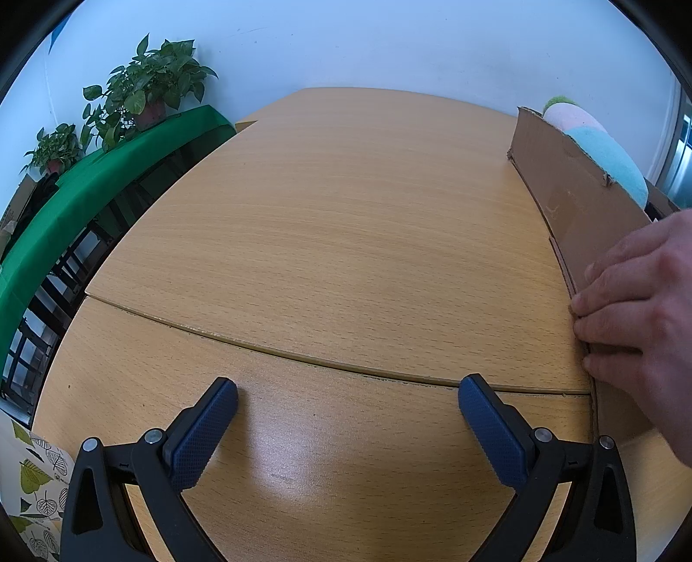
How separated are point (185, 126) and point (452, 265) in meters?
0.901

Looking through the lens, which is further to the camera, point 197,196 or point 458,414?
point 197,196

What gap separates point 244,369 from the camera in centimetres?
12.0

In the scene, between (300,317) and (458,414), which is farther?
(300,317)

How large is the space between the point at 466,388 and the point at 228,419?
0.326 ft

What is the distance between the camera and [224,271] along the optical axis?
0.161 meters

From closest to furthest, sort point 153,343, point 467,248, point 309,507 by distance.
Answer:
point 309,507 → point 153,343 → point 467,248

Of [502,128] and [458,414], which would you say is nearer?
[458,414]

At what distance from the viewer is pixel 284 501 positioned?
0.258 ft

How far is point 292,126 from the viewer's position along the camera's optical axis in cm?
35.5

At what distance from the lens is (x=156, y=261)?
17.1 cm

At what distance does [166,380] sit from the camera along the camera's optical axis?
11.3cm

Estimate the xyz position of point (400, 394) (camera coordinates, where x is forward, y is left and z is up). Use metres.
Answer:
(0.112, -0.025, -0.051)

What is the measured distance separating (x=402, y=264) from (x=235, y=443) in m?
0.131

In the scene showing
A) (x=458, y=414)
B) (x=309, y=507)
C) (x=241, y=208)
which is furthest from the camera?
(x=241, y=208)

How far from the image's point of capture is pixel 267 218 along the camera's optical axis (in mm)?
194

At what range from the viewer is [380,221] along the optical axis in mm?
187

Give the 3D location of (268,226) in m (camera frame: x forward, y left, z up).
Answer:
(0.187, 0.056, 0.040)

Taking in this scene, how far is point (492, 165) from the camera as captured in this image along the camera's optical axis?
26.6 centimetres

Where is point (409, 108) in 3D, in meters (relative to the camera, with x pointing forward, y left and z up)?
(0.440, -0.123, 0.343)

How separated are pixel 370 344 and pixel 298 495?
78 millimetres

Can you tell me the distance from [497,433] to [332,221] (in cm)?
16.3

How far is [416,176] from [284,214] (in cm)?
12.8
